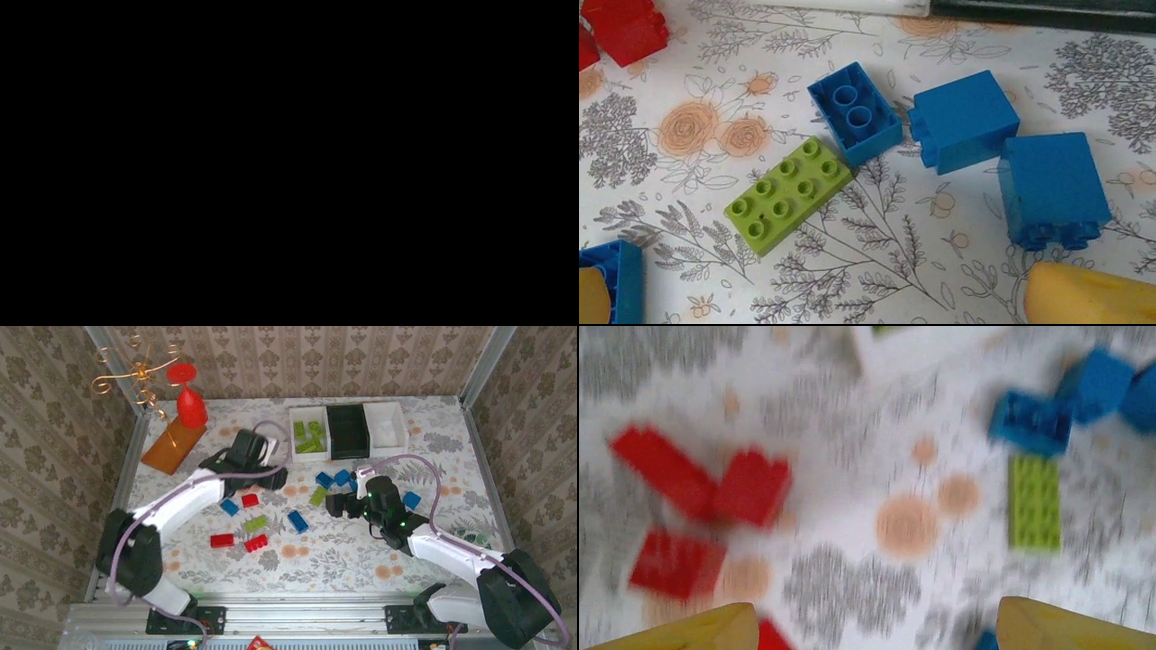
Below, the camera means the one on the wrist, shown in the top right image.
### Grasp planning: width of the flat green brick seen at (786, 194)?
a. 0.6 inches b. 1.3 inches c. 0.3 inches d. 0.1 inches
b

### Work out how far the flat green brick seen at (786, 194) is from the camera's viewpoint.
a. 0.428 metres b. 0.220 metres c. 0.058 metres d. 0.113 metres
b

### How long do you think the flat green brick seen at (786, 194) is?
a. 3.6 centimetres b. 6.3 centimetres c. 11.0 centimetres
b

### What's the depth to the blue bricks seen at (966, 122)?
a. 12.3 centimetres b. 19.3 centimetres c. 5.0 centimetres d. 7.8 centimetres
b

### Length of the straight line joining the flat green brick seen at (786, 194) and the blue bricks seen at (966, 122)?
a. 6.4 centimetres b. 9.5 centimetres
b

